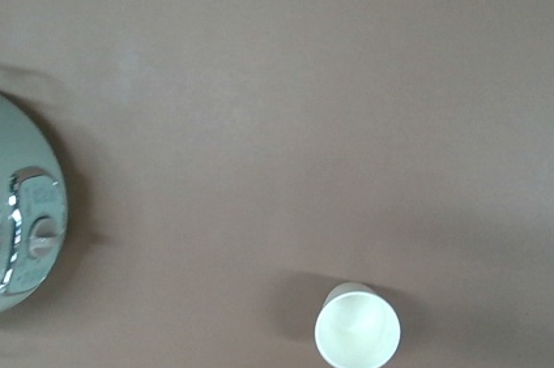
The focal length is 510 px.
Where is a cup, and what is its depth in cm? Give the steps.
Location: (358, 325)
Endpoints: (320, 312), (395, 349)
Span in the image = √((395 - 320)² + (349 - 312)²) = 84 px
Physical span ≈ 7.6 cm
Distance from the camera = focal length × physical span / span in the image = 510 × 7.6 / 84 = 46.1 cm
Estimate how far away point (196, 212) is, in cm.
53.9
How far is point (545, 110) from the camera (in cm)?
49.4
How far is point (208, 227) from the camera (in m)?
0.541
